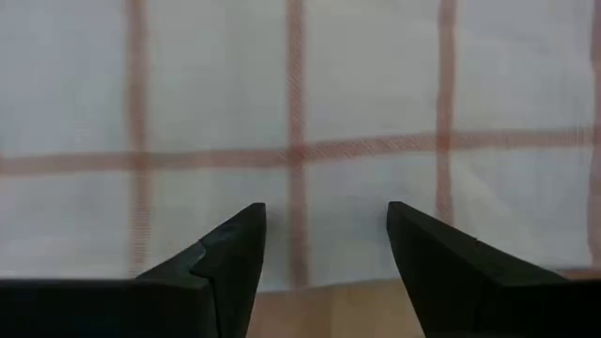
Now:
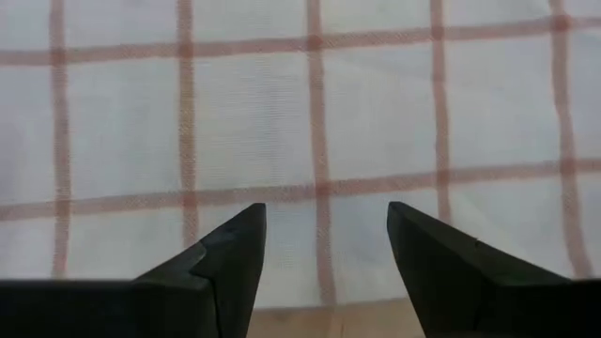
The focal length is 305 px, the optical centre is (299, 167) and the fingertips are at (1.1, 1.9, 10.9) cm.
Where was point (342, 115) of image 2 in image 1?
[323, 64]
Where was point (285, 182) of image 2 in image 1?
[253, 144]
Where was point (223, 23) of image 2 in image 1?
out of view
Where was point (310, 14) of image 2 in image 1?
out of view
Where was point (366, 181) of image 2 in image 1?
[351, 144]
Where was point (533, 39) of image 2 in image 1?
out of view
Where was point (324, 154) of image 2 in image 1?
[301, 113]
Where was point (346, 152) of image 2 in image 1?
[327, 110]
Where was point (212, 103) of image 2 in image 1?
[168, 47]
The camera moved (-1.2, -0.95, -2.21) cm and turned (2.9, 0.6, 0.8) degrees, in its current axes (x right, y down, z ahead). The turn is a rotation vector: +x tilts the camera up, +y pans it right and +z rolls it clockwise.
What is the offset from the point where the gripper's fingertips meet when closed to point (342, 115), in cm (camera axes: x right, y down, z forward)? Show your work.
Match in image 1: (323, 64)
Lens distortion: small
Corrected for the turn = (323, 64) rotated by (-2.9, -0.6, -0.8) degrees = (318, 81)
Parallax in y = 81 − 115 = -34 px
Pixels from centre = 81 − 167 = -86 px
Depth = (focal length × move down − pixels from centre × move ahead) / parallax = (305 × (-0.95) − (-86) × (-2.21)) / (-34) = (-289.75 − 190.06) / (-34) = -479.81 / (-34) = 14.1 cm
Right of the camera = (x − centre x) × depth / focal length = (342 − 299) × 14.1 / 305 = 2.0 cm
Down from the camera = (y − centre y) × depth / focal length = (115 − 167) × 14.1 / 305 = -2.4 cm
Offset = (right, down, depth) − fingertips = (2.0, -2.4, 14.1) − (1.1, 1.9, 10.9) = (0.9, -4.3, 3.2) cm
Would the fingertips close on that exact spot? no
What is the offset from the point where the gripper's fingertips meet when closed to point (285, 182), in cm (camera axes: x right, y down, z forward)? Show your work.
Match in image 1: (253, 144)
Lens distortion: small
Corrected for the turn = (253, 144) rotated by (-2.9, -0.6, -0.8) degrees = (250, 160)
Parallax in x = 250 − 285 = -35 px
Pixels from centre = 250 − 299 = -49 px
Depth = (focal length × move right − pixels from centre × move ahead) / parallax = (305 × (-1.2) − (-49) × (-2.21)) / (-35) = (-366 − 108.29) / (-35) = -474.29 / (-35) = 13.6 cm
Right of the camera = (x − centre x) × depth / focal length = (285 − 299) × 13.6 / 305 = -0.6 cm
Down from the camera = (y − centre y) × depth / focal length = (182 − 167) × 13.6 / 305 = 0.7 cm
Offset = (right, down, depth) − fingertips = (-0.6, 0.7, 13.6) − (1.1, 1.9, 10.9) = (-1.7, -1.2, 2.7) cm
Would the fingertips close on that exact spot? no
